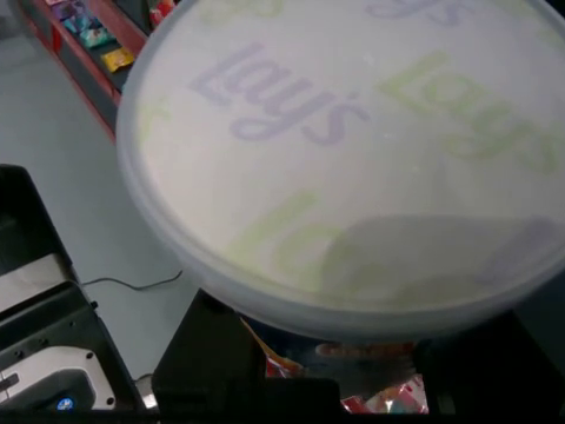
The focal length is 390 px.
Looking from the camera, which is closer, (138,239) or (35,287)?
(35,287)

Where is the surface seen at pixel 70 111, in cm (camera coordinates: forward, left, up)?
(191.3, 101.7, 48.3)

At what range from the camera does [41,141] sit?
1816mm

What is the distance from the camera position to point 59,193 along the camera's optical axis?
164.2 cm

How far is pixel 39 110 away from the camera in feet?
6.338

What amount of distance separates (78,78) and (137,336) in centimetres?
134.5

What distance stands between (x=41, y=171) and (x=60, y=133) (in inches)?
8.74

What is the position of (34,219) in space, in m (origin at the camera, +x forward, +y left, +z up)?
(0.544, 0.336, -0.011)

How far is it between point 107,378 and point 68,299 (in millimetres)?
119

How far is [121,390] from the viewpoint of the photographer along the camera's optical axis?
423mm

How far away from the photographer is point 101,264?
1441mm

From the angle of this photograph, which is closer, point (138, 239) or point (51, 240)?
point (51, 240)

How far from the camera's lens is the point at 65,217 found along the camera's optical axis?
1.575 metres

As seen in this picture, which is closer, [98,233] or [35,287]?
[35,287]

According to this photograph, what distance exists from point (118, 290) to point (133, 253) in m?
0.142

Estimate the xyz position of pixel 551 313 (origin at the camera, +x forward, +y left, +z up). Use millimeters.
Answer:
(294, -213, -81)

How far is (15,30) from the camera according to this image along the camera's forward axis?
2.300 m

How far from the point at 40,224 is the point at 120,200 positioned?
3.585ft

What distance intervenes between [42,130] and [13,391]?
5.750ft

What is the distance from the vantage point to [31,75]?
81.97 inches

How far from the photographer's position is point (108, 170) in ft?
5.525
